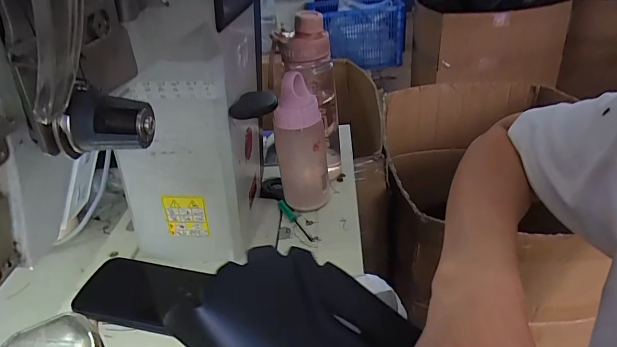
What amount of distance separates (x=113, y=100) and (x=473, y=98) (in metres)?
1.364

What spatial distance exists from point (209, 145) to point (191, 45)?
0.117 meters

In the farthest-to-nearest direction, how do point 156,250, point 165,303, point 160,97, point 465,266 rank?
point 156,250, point 165,303, point 160,97, point 465,266

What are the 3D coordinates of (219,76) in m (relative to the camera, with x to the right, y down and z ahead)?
(-0.084, -0.091, 0.374)

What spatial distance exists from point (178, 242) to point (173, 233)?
0.014 metres

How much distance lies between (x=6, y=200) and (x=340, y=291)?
0.591ft

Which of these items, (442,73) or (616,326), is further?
(442,73)

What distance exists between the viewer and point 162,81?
0.364 meters

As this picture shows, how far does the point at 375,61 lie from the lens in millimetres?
2648

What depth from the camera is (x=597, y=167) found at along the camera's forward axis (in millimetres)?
275

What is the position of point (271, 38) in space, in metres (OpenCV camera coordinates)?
(-0.050, -0.184, 0.538)

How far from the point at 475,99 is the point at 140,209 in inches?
47.47

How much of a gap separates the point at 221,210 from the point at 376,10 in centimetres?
251.9

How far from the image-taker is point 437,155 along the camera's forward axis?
138.5 cm

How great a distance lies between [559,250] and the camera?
68.3 cm

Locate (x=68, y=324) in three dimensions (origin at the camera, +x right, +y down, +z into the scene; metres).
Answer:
(-0.133, 0.084, 0.220)

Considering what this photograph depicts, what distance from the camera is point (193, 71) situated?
0.358 metres

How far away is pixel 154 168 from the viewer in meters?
0.419

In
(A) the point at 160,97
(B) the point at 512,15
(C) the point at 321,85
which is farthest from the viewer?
(B) the point at 512,15

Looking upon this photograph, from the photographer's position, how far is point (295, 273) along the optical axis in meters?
0.228

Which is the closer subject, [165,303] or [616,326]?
[616,326]

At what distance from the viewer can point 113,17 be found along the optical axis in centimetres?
17.7
